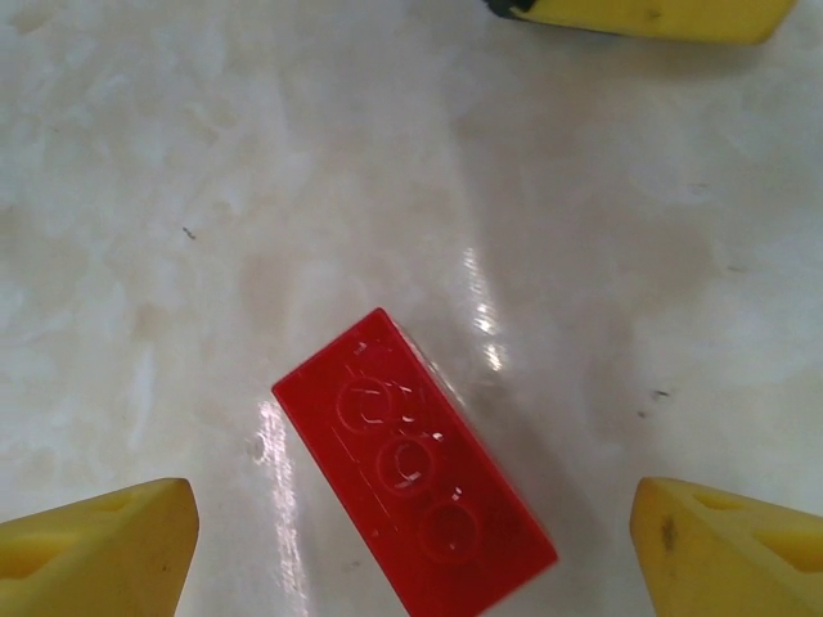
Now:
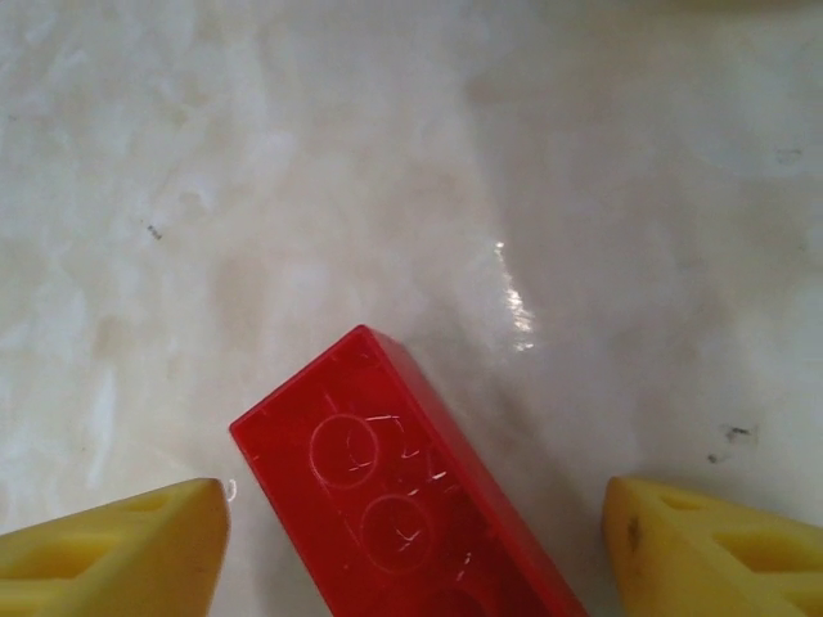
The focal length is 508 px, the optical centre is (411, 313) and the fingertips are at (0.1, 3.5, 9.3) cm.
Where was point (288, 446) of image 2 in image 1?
[319, 402]
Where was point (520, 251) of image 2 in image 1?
[497, 256]
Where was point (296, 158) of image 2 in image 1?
[313, 175]
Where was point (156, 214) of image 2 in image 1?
[190, 217]
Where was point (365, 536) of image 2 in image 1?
[381, 469]
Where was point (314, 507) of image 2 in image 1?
[340, 449]
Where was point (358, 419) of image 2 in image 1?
[377, 381]
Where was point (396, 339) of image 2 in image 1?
[400, 323]
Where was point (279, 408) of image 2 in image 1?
[312, 372]
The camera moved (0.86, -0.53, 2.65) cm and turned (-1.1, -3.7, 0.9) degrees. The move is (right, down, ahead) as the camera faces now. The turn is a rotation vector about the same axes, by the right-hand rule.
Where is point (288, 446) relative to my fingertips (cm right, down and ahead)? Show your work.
In image 1: (319, 402)
Lens distortion: small
Corrected for the turn = (319, 402) rotated by (1.1, 3.7, -0.9) degrees = (354, 392)
Shift in x = 354 − 288 = 66 px
Pixels from centre = 354 − 411 = -57 px
Depth = (focal length × move right − pixels from centre × move ahead) ÷ shift = (508 × 0.86 − (-57) × 2.65) ÷ 66 = (436.88 − (-151.05)) ÷ 66 = 587.93 ÷ 66 = 8.9 cm
Right of the camera = (x − centre x) × depth ÷ focal length = (288 − 411) × 8.9 ÷ 508 = -2.2 cm
Down from the camera = (y − centre y) × depth ÷ focal length = (446 − 313) × 8.9 ÷ 508 = 2.3 cm
From the fingertips = (right, down, depth) − fingertips = (-2.2, 2.3, 8.9) − (0.1, 3.5, 9.3) = (-2.3, -1.2, -0.4) cm
Is that point where the fingertips would close? maybe
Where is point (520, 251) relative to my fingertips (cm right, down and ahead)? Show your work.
In image 1: (497, 256)
Lens distortion: small, but there's too little parallax to triangulate reliably
Depth ≈ 10.7 cm
Right of the camera = (x − centre x) × depth ÷ focal length = (520 − 411) × 10.7 ÷ 508 = 2.3 cm
Down from the camera = (y − centre y) × depth ÷ focal length = (251 − 313) × 10.7 ÷ 508 = -1.3 cm
From the fingertips = (right, down, depth) − fingertips = (2.3, -1.3, 10.7) − (0.1, 3.5, 9.3) = (2.2, -4.8, 1.4) cm
Is that point where the fingertips would close? no
